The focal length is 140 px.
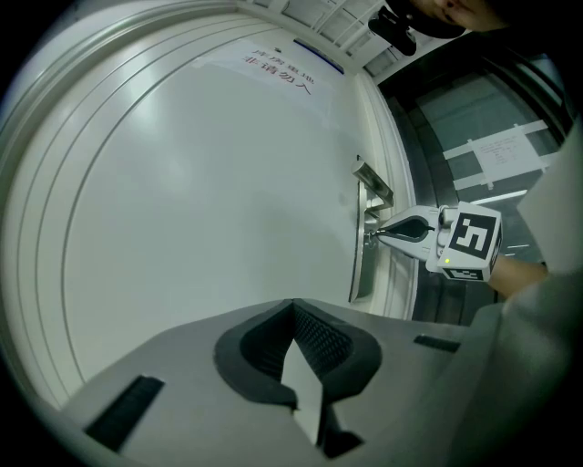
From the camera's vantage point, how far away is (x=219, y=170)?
0.145 metres

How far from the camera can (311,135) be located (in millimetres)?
227

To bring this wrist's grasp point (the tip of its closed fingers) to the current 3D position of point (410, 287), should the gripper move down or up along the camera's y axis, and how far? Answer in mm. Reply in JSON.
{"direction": "down", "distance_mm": 84}

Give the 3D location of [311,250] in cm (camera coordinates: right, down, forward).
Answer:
(2.9, 2.6, 19.9)

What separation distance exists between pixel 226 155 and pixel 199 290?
0.162m

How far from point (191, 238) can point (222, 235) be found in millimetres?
33

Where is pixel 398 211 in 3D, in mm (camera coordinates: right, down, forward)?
(271, -56, 297)

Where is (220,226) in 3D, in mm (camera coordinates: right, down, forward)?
(-79, -7, 142)

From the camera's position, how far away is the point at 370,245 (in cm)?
25.8

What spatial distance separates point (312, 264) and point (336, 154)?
0.228 meters

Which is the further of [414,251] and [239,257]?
[414,251]

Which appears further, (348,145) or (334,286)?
(348,145)

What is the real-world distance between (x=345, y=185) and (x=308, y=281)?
0.645ft

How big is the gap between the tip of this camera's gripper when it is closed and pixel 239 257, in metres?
0.082

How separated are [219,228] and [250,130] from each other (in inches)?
5.84

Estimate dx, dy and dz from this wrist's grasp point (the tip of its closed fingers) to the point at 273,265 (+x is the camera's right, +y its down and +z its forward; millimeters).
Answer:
(-31, -12, 58)

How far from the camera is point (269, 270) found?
0.165 m

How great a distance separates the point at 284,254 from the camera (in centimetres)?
17.7

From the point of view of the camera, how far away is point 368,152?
1.102 ft

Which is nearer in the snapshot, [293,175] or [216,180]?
[216,180]

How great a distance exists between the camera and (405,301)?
10.14 inches

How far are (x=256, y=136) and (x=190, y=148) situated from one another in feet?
0.300

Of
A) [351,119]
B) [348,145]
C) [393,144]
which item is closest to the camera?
[348,145]

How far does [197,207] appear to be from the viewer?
0.131m

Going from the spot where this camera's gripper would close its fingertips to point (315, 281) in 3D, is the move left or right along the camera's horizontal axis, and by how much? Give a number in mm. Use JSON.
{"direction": "right", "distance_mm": 27}

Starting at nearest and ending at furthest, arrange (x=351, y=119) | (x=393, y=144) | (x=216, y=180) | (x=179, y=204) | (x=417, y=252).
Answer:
(x=179, y=204) < (x=216, y=180) < (x=417, y=252) < (x=351, y=119) < (x=393, y=144)

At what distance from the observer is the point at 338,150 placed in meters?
0.262
